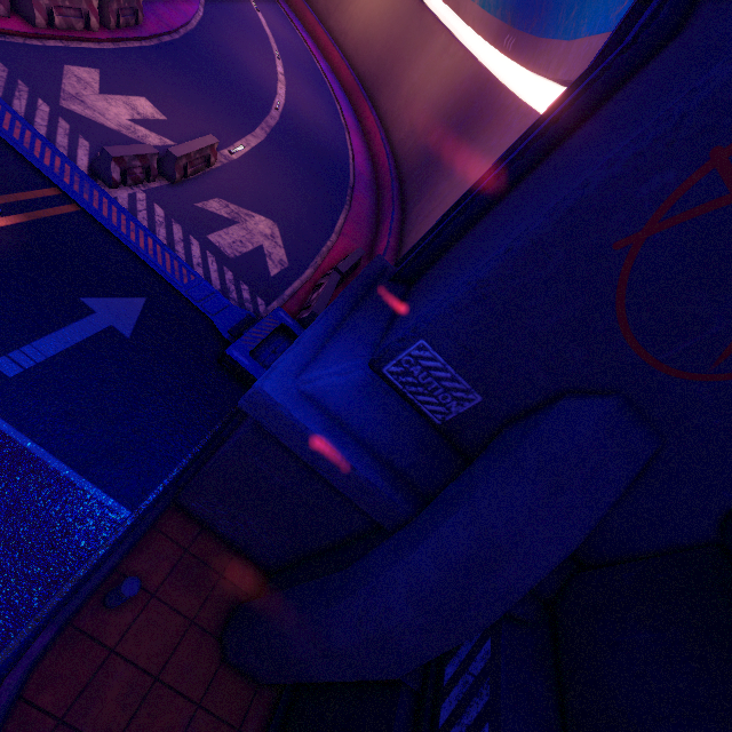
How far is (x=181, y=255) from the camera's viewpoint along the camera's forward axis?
9398mm

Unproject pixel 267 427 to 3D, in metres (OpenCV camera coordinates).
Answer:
(-1.04, 0.64, 3.83)

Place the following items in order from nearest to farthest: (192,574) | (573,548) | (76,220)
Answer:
(573,548)
(192,574)
(76,220)

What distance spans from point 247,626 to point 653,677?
4.64 metres

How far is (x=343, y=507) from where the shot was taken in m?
4.68

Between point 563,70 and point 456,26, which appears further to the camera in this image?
point 456,26

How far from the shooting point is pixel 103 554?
536 cm

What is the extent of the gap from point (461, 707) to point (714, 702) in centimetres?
229

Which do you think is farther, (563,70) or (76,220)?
(563,70)

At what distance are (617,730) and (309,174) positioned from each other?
19.1 metres

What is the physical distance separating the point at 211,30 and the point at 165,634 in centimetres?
2564

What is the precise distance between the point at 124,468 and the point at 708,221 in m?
7.76

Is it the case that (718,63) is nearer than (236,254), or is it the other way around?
(718,63)

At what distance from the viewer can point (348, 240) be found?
1569 centimetres

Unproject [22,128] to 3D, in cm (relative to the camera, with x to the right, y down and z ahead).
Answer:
(-778, -537, 828)

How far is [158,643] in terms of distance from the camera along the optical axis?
16.7ft

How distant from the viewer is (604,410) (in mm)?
3250

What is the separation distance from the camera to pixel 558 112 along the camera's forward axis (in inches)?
170

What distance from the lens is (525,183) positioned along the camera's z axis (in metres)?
4.28

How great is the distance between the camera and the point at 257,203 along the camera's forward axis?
42.7 feet

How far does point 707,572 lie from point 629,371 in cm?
228

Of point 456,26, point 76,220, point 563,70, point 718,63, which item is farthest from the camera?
point 456,26

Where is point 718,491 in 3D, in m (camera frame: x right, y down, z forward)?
(3.33, 1.18, 3.46)
